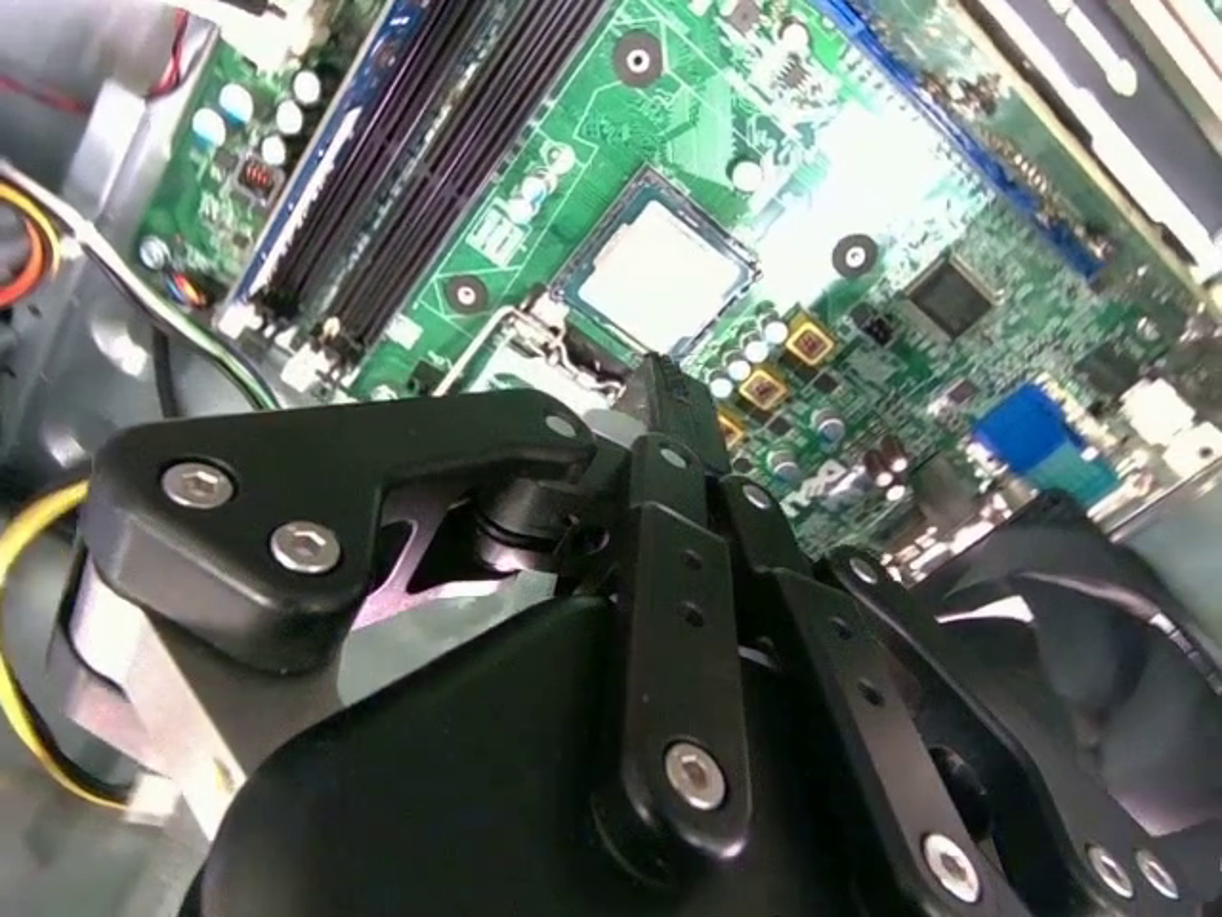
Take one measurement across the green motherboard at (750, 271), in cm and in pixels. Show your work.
Actual size ≈ 15.4 cm
Opposite edges: (535, 119), (971, 428)
Size in pixels = √((971 − 535)² + (428 − 119)²) = 534 px
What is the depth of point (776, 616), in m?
0.099
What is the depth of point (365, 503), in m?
0.083
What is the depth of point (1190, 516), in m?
0.184
